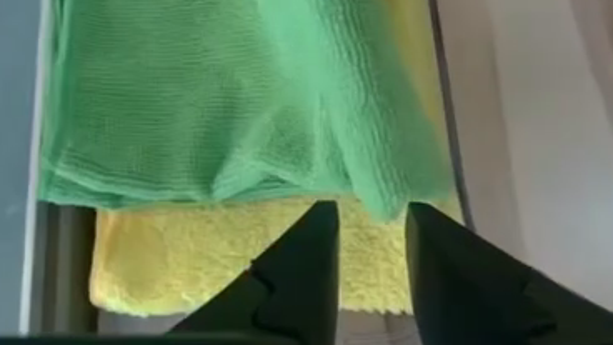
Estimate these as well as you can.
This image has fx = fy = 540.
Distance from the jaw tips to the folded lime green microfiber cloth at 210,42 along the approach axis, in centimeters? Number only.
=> 12.3
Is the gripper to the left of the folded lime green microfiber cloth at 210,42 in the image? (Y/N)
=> N
